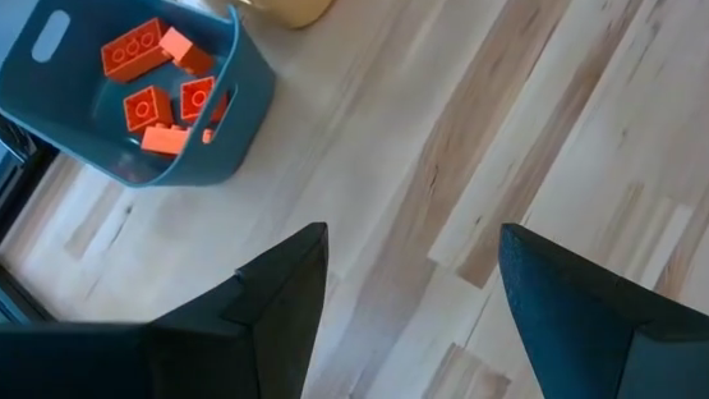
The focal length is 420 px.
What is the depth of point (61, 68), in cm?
36.8
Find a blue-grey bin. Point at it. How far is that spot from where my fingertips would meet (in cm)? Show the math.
Where the fingertips would meet: pixel (420, 245), depth ≈ 11.0 cm
Blue-grey bin: pixel (242, 115), depth ≈ 32.1 cm
Ahead = object depth - fingertip depth = 32.1 - 11.0 = 21.1 cm
Right of the fingertips ≈ -11.9 cm
Down from the fingertips ≈ -6.3 cm
Distance = sqrt(ahead^2 + right^2 + down^2) = sqrt(21.1^2 + (-11.9)^2 + (-6.3)^2) = 25.0 cm
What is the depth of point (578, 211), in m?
0.277
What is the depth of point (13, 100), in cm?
33.9
